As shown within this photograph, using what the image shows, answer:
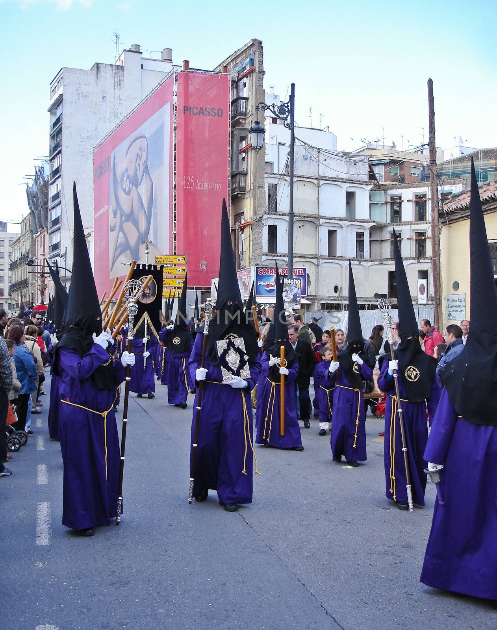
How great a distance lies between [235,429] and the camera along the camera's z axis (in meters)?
7.12

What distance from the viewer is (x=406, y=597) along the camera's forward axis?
4676mm

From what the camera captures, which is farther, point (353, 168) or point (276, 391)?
point (353, 168)

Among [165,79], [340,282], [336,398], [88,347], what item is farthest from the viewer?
[340,282]

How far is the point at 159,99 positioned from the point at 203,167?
5.77 metres

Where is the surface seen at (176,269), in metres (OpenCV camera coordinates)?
(-3.08, -1.95, 29.28)

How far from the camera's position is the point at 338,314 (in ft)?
103

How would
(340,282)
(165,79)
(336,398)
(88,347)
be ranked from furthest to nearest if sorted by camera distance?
(340,282)
(165,79)
(336,398)
(88,347)

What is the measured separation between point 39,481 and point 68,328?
2718mm

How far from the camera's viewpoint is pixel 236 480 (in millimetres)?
6988

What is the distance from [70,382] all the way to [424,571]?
3.45 meters

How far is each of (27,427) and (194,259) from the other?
29758 mm

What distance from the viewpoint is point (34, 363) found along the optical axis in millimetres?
10695

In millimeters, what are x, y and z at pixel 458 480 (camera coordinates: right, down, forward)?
(1436, 1132, 4672)

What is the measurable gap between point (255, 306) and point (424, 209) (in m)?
37.3

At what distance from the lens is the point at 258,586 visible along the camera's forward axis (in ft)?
15.8

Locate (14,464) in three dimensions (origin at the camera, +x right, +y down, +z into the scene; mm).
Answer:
(-3173, 2020, 9266)

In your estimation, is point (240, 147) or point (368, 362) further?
point (240, 147)

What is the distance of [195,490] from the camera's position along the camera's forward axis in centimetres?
719

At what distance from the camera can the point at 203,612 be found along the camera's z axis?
440 centimetres

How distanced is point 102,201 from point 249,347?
50110 millimetres

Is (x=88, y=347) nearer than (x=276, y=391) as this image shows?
Yes

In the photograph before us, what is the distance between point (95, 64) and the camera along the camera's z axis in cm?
6300
